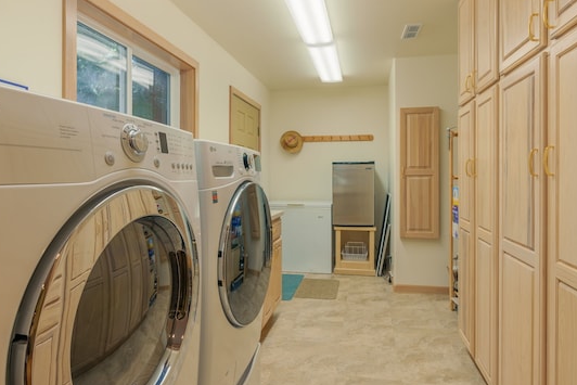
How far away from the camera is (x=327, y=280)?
4.06 metres

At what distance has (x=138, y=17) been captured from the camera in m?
2.01

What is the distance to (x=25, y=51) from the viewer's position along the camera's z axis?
4.50 feet

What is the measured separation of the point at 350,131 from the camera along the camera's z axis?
186 inches

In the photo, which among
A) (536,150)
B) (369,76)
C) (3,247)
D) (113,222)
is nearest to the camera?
(3,247)

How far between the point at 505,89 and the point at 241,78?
110 inches

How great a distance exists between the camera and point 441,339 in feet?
8.20

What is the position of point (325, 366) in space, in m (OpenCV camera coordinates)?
(0.24, 1.10, 2.20)

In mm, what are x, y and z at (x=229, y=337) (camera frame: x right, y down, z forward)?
(-205, 506, 1215)

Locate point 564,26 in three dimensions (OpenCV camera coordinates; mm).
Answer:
(886, -533, 1049)

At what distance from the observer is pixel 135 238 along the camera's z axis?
787 mm

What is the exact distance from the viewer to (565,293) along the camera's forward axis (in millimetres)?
1100

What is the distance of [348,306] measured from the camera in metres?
3.21

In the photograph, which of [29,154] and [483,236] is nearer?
[29,154]

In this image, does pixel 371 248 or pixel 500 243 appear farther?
pixel 371 248

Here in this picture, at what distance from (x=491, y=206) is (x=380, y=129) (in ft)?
10.1

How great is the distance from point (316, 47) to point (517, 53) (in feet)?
6.25

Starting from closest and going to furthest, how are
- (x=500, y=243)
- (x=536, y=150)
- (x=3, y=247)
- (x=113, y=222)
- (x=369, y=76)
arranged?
(x=3, y=247) < (x=113, y=222) < (x=536, y=150) < (x=500, y=243) < (x=369, y=76)

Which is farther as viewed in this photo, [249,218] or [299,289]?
[299,289]

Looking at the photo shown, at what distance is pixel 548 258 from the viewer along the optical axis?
3.94ft

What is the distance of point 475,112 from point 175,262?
1833mm

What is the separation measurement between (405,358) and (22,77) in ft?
8.40

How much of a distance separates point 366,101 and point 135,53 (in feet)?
10.5
